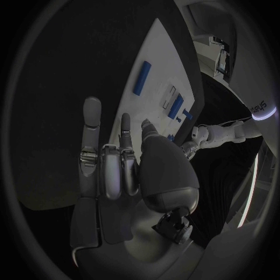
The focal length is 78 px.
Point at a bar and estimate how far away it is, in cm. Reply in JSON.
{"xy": [143, 78], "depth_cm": 11.9}
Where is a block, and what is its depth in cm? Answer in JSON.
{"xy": [177, 105], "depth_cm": 20.7}
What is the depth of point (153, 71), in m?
0.14
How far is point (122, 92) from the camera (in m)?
0.13
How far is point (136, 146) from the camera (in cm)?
22.8
